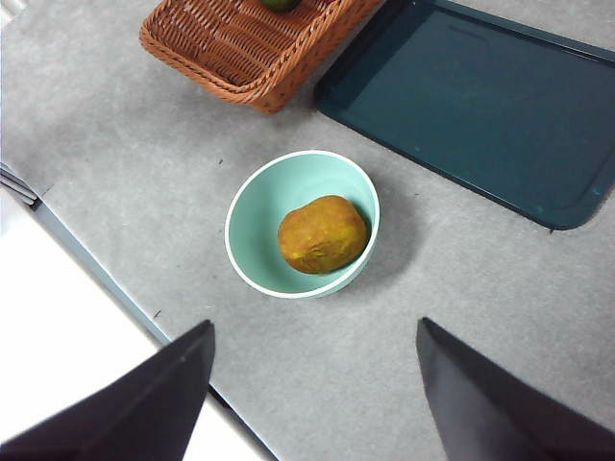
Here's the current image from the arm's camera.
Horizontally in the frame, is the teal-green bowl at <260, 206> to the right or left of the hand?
left
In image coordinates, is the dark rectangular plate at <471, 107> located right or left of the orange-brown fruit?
right
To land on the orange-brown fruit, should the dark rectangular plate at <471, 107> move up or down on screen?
down
